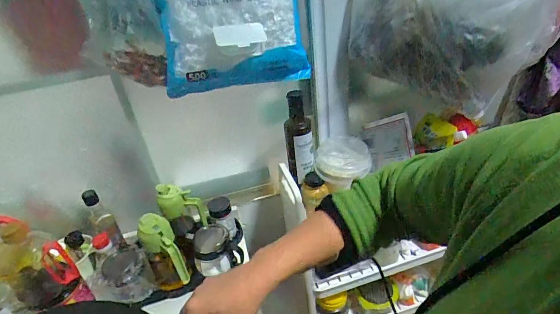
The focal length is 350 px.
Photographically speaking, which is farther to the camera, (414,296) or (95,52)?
(414,296)

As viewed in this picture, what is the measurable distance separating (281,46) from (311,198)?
310mm

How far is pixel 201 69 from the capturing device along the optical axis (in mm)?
607

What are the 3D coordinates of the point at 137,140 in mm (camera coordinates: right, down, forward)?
(-317, -36, 776)

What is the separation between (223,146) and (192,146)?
0.252ft

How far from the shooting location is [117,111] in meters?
0.696

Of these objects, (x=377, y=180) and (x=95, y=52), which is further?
(x=95, y=52)

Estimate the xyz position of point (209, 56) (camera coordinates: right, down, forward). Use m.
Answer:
(-0.120, -0.172, 0.592)

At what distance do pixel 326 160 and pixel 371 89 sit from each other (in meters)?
0.185

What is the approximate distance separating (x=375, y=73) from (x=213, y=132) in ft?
1.249

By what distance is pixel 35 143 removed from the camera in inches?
27.95

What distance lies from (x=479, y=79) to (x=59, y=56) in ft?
2.336

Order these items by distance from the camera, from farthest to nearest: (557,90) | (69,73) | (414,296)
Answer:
1. (414,296)
2. (557,90)
3. (69,73)

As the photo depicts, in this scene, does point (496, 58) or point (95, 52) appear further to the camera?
point (95, 52)

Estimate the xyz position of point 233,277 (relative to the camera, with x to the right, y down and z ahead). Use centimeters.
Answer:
(-5.6, 14.4, 41.7)

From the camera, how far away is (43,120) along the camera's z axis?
0.681 metres

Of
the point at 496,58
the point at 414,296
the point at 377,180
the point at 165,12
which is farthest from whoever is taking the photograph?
the point at 414,296

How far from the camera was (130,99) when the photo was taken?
67.0cm

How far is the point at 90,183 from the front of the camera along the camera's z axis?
81.7 cm

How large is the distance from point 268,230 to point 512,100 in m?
0.685

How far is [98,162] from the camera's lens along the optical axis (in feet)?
2.584

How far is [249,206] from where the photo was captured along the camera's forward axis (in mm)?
903

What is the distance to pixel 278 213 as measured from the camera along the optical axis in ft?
3.157
